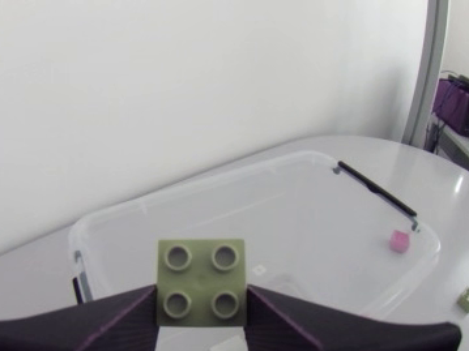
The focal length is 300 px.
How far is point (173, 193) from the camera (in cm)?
26.5
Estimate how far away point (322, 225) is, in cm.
33.4
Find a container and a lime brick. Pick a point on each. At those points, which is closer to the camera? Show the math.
Container: pixel (110, 227), depth ≈ 24.5 cm
Lime brick: pixel (201, 279), depth ≈ 9.8 cm
Compare the depths: 9.8 < 24.5
Closer to the camera: lime brick
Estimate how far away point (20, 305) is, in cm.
36.2
